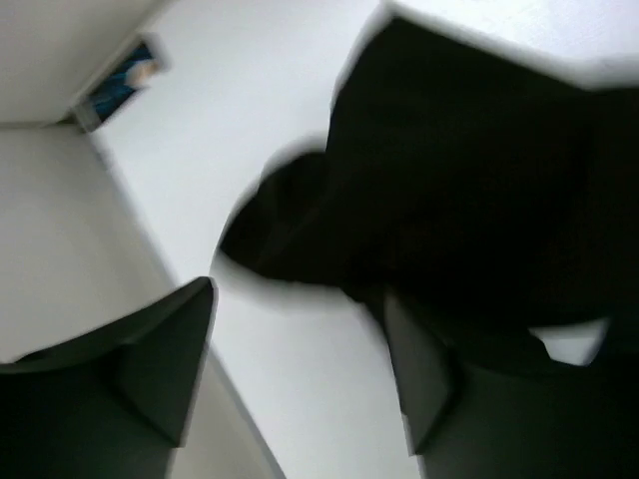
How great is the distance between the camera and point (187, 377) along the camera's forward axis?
0.125 metres

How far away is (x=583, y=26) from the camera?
0.213m

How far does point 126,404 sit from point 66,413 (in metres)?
0.022

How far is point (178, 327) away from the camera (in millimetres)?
117

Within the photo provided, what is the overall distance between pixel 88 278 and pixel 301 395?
24.4 centimetres

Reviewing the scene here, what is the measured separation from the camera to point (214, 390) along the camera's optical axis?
18.22 inches

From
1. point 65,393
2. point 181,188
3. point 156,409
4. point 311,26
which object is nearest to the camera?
point 65,393

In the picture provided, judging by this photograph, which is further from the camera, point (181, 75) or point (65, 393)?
point (181, 75)

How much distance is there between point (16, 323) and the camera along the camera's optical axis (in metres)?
0.329

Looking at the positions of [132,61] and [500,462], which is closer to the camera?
[500,462]

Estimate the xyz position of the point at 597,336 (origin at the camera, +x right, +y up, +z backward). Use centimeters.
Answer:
(19.0, -6.2, -25.8)

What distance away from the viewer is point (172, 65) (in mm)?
324

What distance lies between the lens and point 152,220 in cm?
39.1

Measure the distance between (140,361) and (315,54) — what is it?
24.7 cm

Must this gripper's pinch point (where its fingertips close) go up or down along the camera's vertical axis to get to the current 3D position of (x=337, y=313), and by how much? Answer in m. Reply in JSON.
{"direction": "down", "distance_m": 0.043}

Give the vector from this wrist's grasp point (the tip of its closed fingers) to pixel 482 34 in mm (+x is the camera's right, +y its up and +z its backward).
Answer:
(108, 142, -83)

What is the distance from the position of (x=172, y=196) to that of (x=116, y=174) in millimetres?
74

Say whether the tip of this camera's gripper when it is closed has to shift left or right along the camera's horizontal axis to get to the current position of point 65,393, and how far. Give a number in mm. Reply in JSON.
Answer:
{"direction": "left", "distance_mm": 36}

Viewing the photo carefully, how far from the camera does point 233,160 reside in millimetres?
330

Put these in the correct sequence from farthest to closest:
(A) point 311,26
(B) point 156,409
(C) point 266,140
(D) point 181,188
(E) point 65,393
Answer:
(D) point 181,188, (C) point 266,140, (A) point 311,26, (B) point 156,409, (E) point 65,393

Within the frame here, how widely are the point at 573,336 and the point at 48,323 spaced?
42.4 centimetres

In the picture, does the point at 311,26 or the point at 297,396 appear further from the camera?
the point at 297,396

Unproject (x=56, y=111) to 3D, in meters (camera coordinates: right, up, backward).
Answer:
(-0.259, 0.134, -0.393)

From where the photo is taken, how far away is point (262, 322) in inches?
14.63

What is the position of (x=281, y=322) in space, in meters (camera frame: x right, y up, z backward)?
(-0.028, -0.073, -0.363)

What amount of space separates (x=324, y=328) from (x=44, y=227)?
28.8 cm

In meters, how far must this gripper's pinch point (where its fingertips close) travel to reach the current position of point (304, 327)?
0.212
